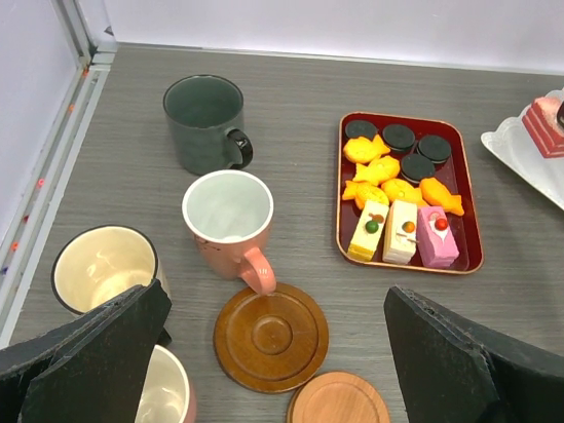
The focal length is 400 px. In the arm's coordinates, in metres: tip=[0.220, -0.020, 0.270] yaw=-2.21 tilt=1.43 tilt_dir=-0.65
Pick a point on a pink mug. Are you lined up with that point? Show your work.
Pink mug: at (228, 202)
Going straight down, the gripper lands at: (263, 417)
Gap right in the picture ≈ -0.040 m
Gap up in the picture ≈ 0.192 m
Picture right, in the arm's axes = (cos(yaw), sin(yaw)) = (cos(-2.21), sin(-2.21)) = (-0.597, -0.803)
Picture up, in the arm's axes = (-sin(yaw), cos(yaw)) = (0.803, -0.597)
Move = gap right · picture right + gap up · picture up = -0.040 · (-0.597, -0.803) + 0.192 · (0.803, -0.597) = (0.178, -0.083) m
Goal = tip + move = (0.220, -0.020) + (0.178, -0.083) = (0.398, -0.103) m
Distance to move = √(0.178² + (-0.083)²) = 0.196 m
Lined up (within 0.02 m)? 0.196 ≥ 0.02, so no
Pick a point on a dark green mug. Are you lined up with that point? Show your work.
Dark green mug: at (203, 105)
Going straight down, the gripper lands at: (263, 417)
Gap right in the picture ≈ -0.080 m
Gap up in the picture ≈ 0.346 m
Picture right, in the arm's axes = (cos(yaw), sin(yaw)) = (cos(-2.21), sin(-2.21)) = (-0.597, -0.803)
Picture up, in the arm's axes = (-sin(yaw), cos(yaw)) = (0.803, -0.597)
Move = gap right · picture right + gap up · picture up = -0.080 · (-0.597, -0.803) + 0.346 · (0.803, -0.597) = (0.326, -0.142) m
Goal = tip + move = (0.220, -0.020) + (0.326, -0.142) = (0.546, -0.162) m
Distance to move = √(0.326² + (-0.142)²) = 0.356 m
Lined up (within 0.02 m)? 0.356 ≥ 0.02, so no
